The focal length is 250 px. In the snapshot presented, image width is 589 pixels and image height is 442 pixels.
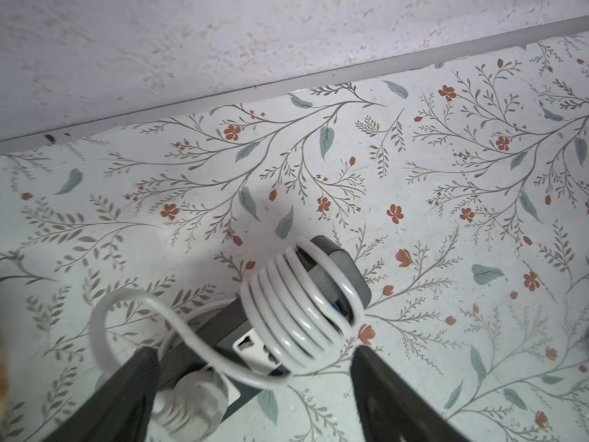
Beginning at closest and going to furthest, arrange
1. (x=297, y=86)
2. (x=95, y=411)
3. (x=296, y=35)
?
(x=95, y=411) < (x=296, y=35) < (x=297, y=86)

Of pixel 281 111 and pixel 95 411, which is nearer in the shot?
pixel 95 411

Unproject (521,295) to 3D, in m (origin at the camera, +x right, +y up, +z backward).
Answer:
(0.195, -0.060, -0.246)

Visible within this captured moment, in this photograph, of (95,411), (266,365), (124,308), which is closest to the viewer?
(95,411)

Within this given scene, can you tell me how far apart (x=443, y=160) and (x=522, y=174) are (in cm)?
7.8

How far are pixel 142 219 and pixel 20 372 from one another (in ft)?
0.452

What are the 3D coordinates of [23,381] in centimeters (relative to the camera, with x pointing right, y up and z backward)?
(-20.3, -11.3, -15.9)

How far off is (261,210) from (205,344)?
108mm

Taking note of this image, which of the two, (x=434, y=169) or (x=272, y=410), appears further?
(x=434, y=169)

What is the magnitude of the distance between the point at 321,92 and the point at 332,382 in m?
0.241

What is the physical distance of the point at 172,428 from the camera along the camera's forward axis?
4.65 inches

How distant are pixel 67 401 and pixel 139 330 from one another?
0.068 m

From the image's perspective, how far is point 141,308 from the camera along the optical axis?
183mm

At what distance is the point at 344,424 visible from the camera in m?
0.200

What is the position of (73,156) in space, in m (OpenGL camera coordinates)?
(-0.194, 0.053, -0.191)

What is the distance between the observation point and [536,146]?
0.905ft

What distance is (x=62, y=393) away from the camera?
0.163 metres

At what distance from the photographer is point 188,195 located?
204 mm

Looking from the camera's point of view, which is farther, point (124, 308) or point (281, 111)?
point (281, 111)

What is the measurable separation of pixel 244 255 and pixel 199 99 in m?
0.150

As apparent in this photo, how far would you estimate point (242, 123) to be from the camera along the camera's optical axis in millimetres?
224

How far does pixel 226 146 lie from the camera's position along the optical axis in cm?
21.8

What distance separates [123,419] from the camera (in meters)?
0.065
